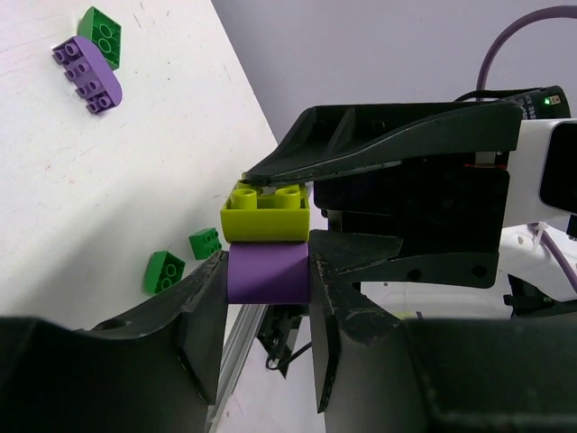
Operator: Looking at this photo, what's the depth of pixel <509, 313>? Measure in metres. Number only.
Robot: 0.444
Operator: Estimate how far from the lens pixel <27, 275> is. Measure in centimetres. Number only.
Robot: 27.1
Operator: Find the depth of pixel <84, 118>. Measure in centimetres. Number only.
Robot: 33.2
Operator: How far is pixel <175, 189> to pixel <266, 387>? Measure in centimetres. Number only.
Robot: 33.0
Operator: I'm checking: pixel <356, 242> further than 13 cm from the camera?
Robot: yes
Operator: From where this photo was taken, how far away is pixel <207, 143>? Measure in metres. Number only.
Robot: 0.495
